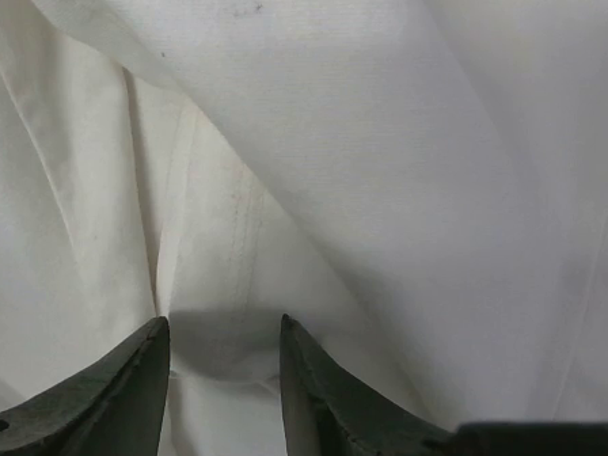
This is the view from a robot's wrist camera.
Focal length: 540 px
1. The cloth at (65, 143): nearer than 1 inch to the end effector's fingertips?
Nope
